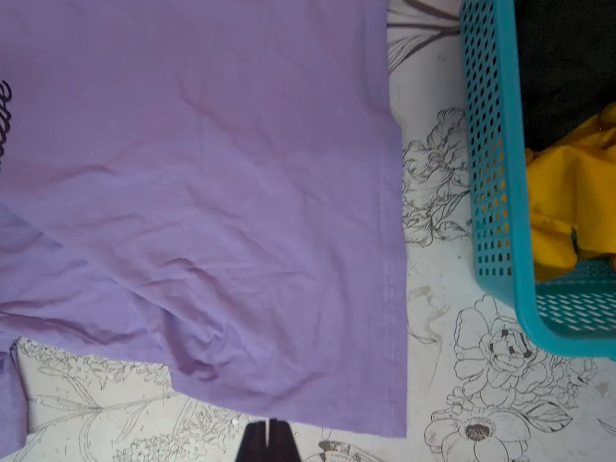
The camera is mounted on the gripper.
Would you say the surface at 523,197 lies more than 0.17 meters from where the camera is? Yes.
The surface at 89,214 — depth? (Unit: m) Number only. 0.307
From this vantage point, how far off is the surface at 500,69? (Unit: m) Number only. 0.264
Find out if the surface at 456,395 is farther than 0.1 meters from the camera Yes.
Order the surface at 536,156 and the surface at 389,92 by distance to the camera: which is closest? surface at 536,156
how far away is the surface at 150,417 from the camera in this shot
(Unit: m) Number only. 0.292
